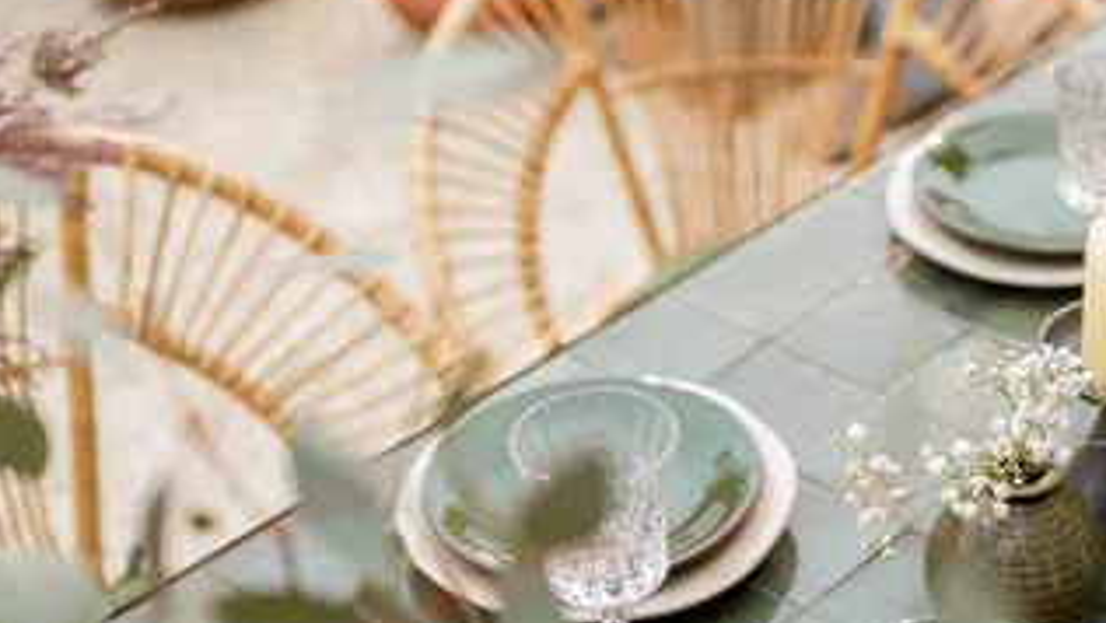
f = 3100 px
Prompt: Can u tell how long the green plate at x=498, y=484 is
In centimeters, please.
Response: approximately 18.5 centimeters

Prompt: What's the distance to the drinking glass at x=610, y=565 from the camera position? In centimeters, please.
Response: approximately 152.8 centimeters

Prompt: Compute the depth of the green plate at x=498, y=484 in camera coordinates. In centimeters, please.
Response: approximately 170.1 centimeters

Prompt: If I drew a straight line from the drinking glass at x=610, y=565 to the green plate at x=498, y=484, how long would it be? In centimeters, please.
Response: approximately 18.9 centimeters

